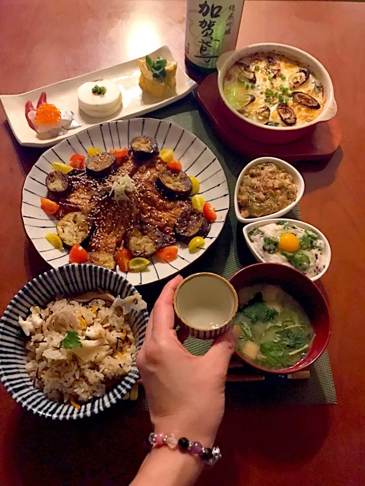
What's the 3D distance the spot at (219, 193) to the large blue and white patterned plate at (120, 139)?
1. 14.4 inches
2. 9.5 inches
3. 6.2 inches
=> 3.
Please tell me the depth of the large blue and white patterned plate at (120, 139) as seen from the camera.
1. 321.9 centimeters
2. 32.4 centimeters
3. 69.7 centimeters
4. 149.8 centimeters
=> 3.
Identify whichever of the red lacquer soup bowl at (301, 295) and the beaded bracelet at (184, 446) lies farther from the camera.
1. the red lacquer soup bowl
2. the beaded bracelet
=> 1.
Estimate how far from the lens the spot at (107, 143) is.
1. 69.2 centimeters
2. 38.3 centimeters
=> 1.
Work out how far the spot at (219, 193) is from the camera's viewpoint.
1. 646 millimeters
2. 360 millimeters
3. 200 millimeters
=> 1.
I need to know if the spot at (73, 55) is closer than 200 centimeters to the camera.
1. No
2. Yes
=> 2.
